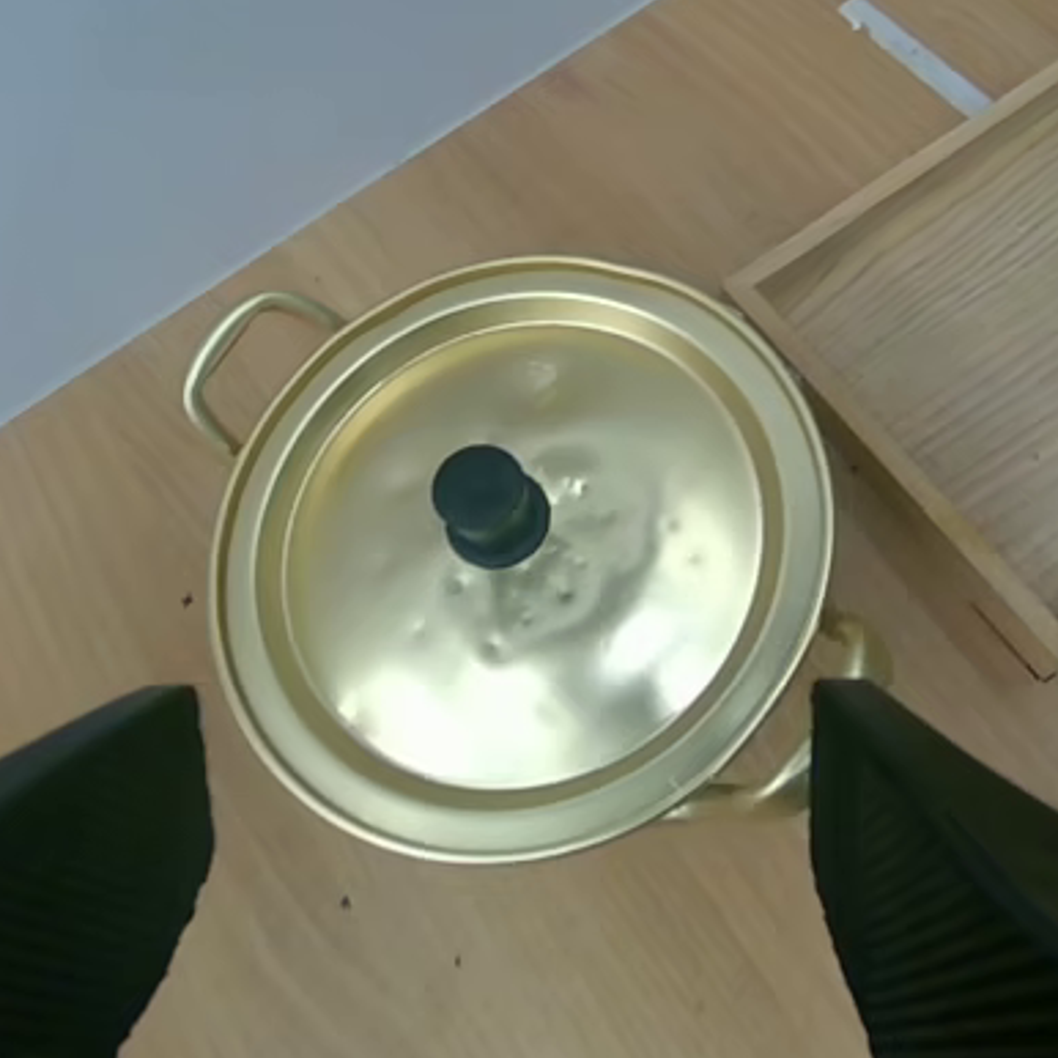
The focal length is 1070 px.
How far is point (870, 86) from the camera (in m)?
0.41
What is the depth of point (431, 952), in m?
0.31
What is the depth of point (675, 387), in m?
0.30
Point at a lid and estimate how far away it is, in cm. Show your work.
Position in the image: (601, 634)
Edges: (212, 560), (829, 560)
Size in pixels = 829 - 212 = 617 px
True size ≈ 16.7 cm
Distance from the camera = focal length · true size / size in pixels = 1070 · 16.7 / 617 = 29.0 cm
